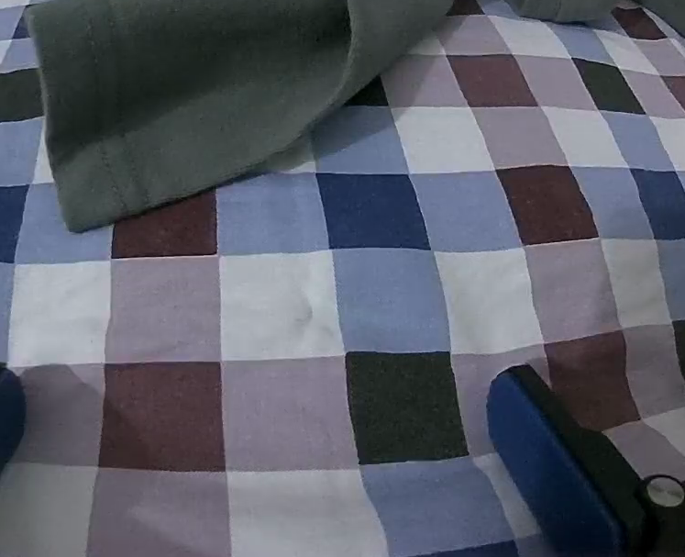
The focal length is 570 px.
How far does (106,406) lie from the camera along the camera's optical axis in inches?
3.96

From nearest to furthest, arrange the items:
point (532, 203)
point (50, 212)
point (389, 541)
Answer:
point (389, 541), point (50, 212), point (532, 203)

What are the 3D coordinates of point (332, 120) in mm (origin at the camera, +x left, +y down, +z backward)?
(2, -43, -150)

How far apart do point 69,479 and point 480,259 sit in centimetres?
10.1

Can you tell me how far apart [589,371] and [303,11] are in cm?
12.0

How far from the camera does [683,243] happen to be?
14.8 centimetres

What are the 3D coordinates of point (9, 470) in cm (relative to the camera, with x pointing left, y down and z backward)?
(6.1, 3.9, -9.0)

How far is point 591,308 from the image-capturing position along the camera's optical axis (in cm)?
13.1

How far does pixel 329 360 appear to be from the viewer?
0.368 feet

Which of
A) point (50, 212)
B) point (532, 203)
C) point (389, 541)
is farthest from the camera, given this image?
point (532, 203)

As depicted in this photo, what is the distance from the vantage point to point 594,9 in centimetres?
19.2

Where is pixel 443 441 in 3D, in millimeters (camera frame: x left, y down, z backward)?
(-20, 32, -107)

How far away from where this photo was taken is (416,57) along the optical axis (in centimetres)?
17.0

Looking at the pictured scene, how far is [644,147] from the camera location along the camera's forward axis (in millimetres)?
166

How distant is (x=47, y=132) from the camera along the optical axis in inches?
4.73

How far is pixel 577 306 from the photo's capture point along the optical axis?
0.13 meters

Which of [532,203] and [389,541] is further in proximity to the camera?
[532,203]

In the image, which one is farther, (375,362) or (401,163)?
(401,163)

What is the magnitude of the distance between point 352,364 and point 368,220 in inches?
1.46

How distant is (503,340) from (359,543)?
54 millimetres

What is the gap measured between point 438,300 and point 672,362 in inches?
2.64

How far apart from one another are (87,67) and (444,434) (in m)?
0.12

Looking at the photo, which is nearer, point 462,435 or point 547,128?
point 462,435
